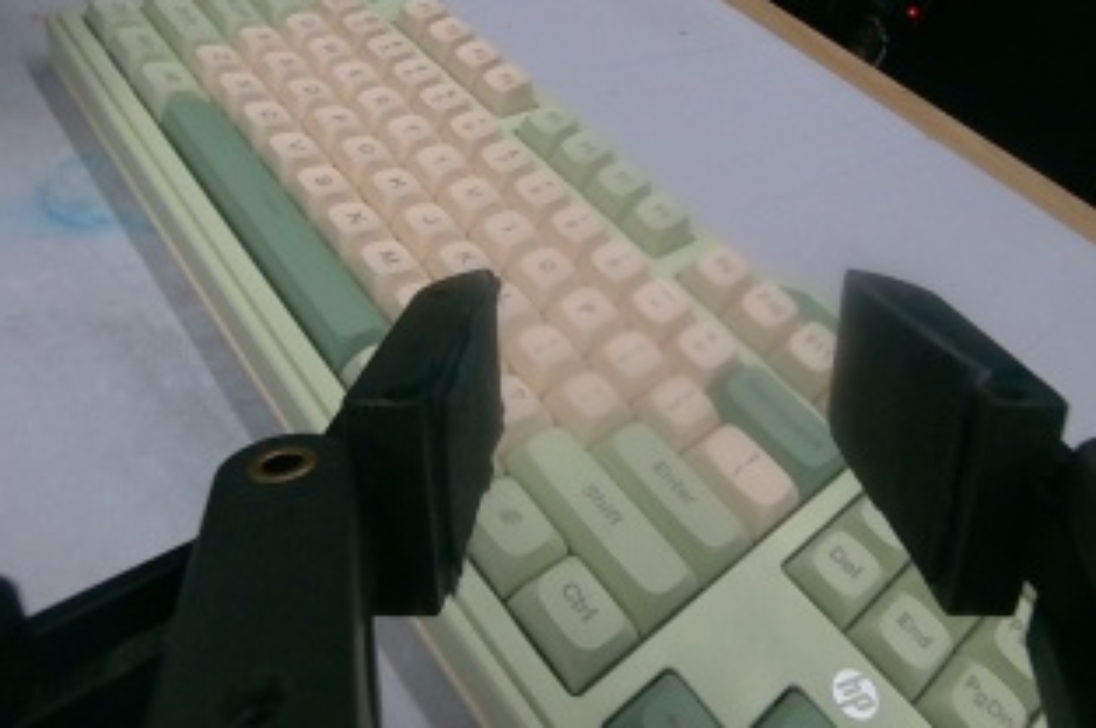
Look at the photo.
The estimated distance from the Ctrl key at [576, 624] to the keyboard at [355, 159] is 0.157 meters.
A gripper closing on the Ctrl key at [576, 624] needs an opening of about 0.016 meters.
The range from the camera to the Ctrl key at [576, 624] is 0.150 meters.
